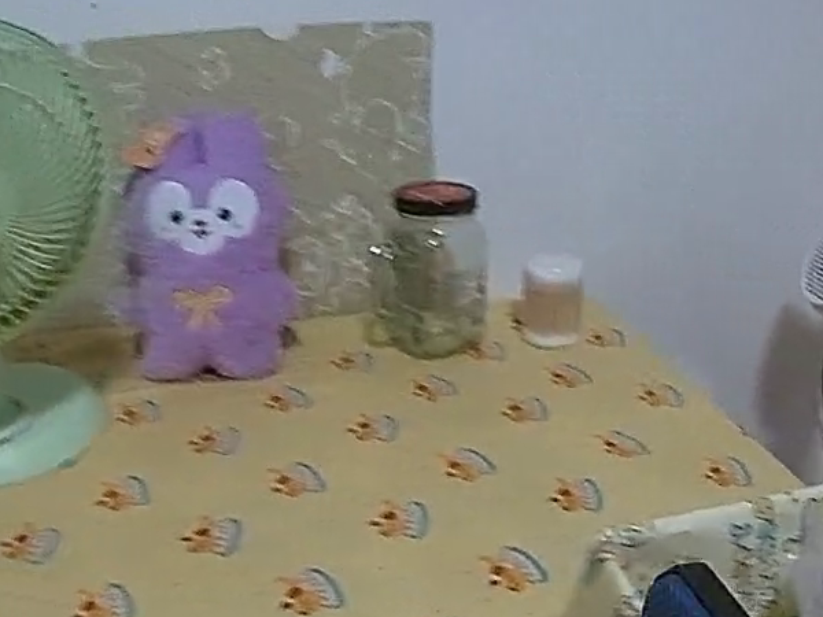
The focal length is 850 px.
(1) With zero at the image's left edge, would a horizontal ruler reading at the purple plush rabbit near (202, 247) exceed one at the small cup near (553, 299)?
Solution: No.
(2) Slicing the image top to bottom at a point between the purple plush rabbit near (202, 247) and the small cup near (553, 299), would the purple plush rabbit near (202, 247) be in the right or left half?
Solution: Left.
